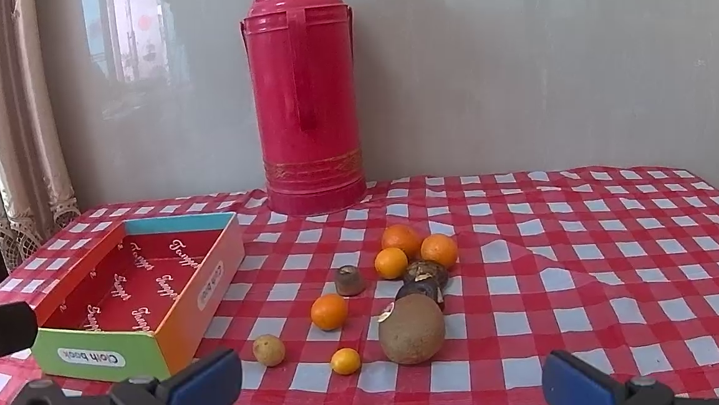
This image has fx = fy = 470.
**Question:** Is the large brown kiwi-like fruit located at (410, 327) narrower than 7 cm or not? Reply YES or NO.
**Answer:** YES.

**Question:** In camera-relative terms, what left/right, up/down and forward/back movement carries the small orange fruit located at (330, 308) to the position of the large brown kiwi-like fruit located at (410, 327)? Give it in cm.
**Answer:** Right 6.7 cm, down 0.7 cm, back 5.1 cm.

